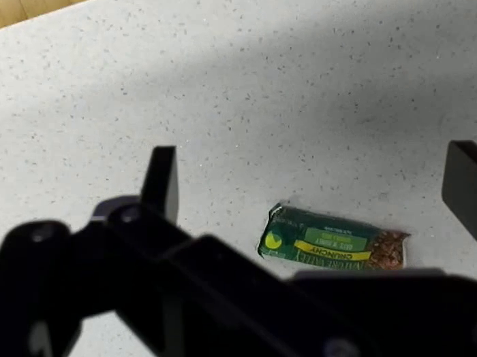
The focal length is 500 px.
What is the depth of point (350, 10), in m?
0.38
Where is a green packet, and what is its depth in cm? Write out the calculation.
Pixel: (329, 242)
Opposite edges: (265, 229), (404, 254)
Size in pixels = sqrt((404 - 265)^2 + (254 - 229)^2) = 141 px
Physical size ≈ 12.5 cm
Distance = focal length * physical size / size in pixels = 500 * 12.5 / 141 = 44.3 cm
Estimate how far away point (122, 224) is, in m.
0.11
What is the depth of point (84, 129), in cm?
41.2
